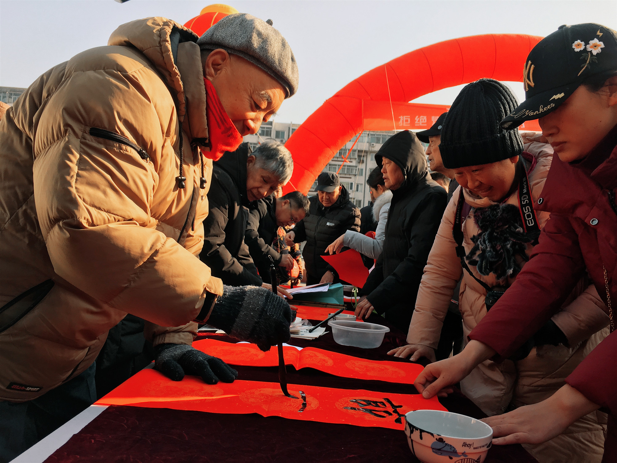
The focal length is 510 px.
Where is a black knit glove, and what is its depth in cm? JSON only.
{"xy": [253, 315], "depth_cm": 103.2}
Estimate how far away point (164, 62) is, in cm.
110.3
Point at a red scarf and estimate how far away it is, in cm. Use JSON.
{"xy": [219, 126], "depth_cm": 123.7}
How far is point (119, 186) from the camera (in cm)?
93.9
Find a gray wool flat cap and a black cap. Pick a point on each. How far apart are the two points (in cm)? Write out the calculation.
Gray wool flat cap: at (254, 46), depth: about 122.7 cm
Black cap: at (479, 126), depth: about 142.3 cm
Offset across the image: about 61.9 cm
Depth offset = 142.3 - 122.7 = 19.6 cm
Distance = sqrt(offset across the image^2 + depth offset^2) = sqrt(61.9^2 + 19.6^2) = 64.9 cm
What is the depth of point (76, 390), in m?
1.17
